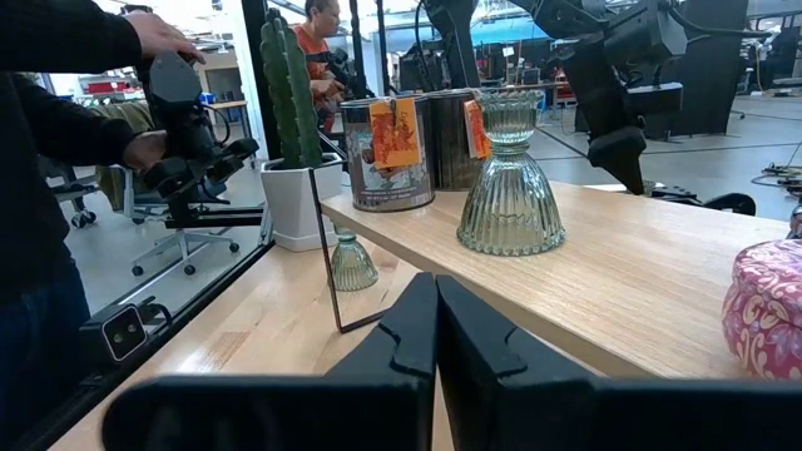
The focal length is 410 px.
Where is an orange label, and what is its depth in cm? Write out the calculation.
Pixel: (394, 123)
Edges: (391, 101), (399, 165)
Size in the image = √((399 - 391)² + (165 - 101)²) = 64 px
Actual size ≈ 5.0 cm
Distance from the camera = focal length × actual size / size in the image = 410 × 5.0 / 64 = 32.0 cm
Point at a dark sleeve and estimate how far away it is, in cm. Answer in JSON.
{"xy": [82, 138], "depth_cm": 51.5}
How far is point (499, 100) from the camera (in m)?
0.235
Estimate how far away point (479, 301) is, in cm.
8.7
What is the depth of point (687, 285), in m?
0.195
